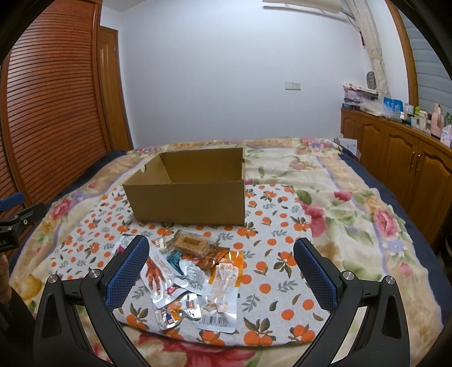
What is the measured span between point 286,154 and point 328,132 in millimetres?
1270

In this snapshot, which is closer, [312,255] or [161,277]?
[312,255]

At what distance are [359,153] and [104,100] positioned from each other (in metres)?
2.187

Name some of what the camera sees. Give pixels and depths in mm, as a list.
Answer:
- orange packet [223,285]: 266 mm
- open box [189,195]: 385 mm
- brown bar [192,243]: 356 mm

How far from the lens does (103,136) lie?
3.068 feet

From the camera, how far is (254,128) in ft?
5.911

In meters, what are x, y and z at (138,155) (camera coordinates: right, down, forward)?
(-0.554, -0.217, 1.068)

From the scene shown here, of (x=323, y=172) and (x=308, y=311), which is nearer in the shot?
(x=308, y=311)

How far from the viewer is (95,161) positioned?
87.7 centimetres

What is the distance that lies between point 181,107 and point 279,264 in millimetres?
1894

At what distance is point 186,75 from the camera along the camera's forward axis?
1.584 m

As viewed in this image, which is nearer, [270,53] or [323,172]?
[323,172]

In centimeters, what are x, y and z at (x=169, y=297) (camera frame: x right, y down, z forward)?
(-9.1, 19.3, 25.0)

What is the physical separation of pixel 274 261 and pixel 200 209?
0.671 feet

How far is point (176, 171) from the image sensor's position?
0.629 meters

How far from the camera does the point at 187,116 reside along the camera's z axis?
1824mm

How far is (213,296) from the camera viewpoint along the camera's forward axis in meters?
0.246

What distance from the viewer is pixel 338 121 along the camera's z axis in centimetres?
156.7
